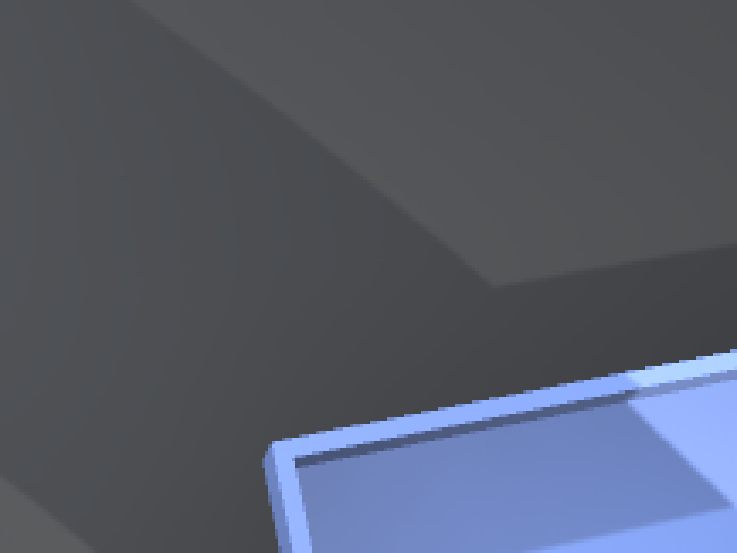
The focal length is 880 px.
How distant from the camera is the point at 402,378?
0.175 m

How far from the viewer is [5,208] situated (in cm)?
17.2

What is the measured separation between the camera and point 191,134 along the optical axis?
0.183 metres

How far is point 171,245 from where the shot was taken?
17.5 cm

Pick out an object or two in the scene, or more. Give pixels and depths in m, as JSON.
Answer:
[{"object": "tray", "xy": [718, 541], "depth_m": 0.173}]

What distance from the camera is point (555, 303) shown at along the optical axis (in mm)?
185

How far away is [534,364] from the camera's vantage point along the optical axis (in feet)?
0.592
